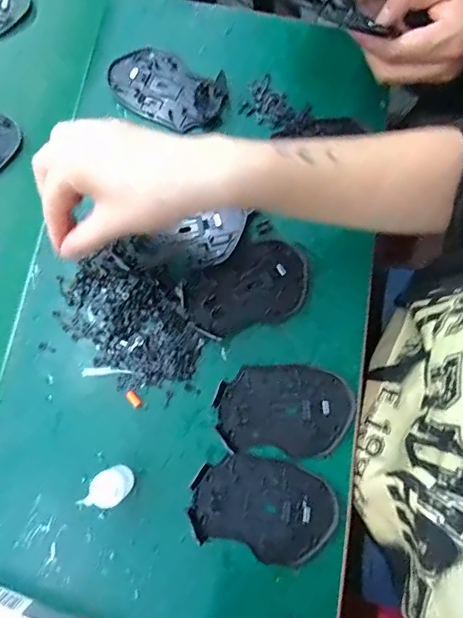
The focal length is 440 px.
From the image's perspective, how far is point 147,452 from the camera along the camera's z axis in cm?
36.1

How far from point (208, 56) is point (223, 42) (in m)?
0.025

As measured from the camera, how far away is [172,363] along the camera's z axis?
0.372 m

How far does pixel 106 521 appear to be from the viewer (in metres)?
0.347

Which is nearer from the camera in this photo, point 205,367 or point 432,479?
point 432,479

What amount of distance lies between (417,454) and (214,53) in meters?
0.410

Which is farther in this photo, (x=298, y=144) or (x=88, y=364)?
(x=88, y=364)

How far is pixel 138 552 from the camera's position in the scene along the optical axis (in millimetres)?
343

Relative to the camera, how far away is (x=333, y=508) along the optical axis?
0.351m

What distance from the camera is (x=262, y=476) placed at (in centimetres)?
35.6

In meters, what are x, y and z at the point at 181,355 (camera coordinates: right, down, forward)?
(-0.043, 0.039, 0.373)

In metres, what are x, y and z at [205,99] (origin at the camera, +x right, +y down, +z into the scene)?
(-0.025, -0.202, 0.424)

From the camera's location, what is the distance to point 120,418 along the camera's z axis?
364 millimetres

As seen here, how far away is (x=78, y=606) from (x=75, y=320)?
0.719 feet

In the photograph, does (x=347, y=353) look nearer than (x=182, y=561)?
No

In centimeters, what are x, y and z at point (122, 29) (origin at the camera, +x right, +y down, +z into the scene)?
(-11.0, -28.2, 44.3)

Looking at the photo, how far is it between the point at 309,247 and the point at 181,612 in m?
0.313

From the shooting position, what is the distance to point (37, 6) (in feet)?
1.500

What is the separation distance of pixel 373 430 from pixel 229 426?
0.403 feet

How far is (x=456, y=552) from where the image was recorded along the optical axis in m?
0.244

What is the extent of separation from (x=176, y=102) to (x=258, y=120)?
8.2 centimetres
